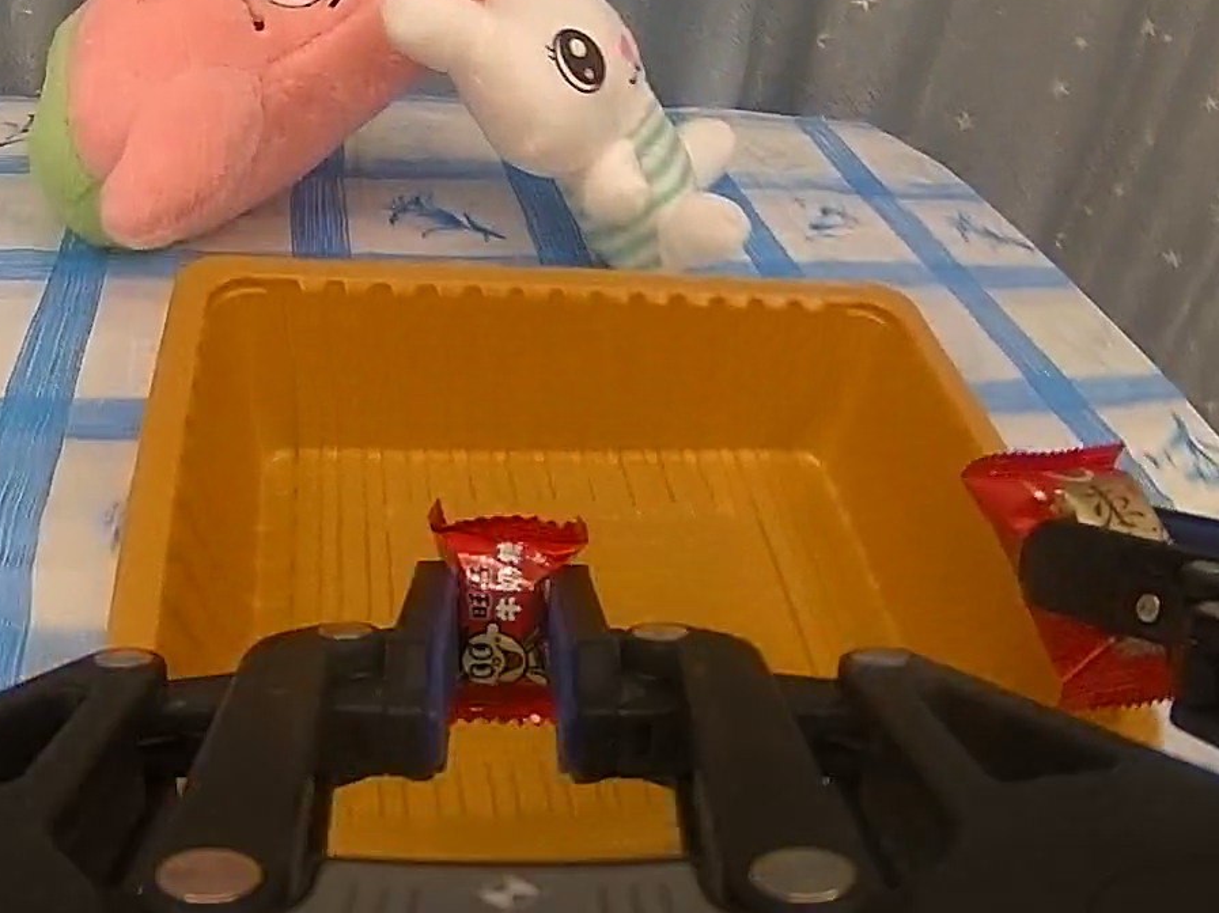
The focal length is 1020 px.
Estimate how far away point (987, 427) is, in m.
0.316
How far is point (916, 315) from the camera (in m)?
0.363
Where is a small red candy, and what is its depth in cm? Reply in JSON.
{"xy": [500, 561], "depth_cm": 15.1}
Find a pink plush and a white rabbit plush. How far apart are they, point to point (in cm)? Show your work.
Pink plush: at (205, 78), depth: about 39.9 cm
White rabbit plush: at (545, 65), depth: about 40.9 cm
Difference across the image: about 14.1 cm
Depth difference = 40.9 - 39.9 = 1.0 cm
Distance = sqrt(difference across the image^2 + depth difference^2) = sqrt(14.1^2 + 1.0^2) = 14.1 cm
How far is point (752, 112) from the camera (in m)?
0.704
